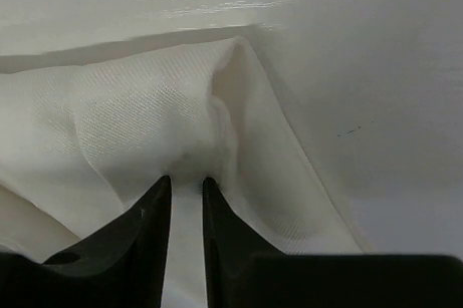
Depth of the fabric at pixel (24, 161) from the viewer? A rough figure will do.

169 mm.

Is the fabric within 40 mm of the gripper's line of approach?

No.

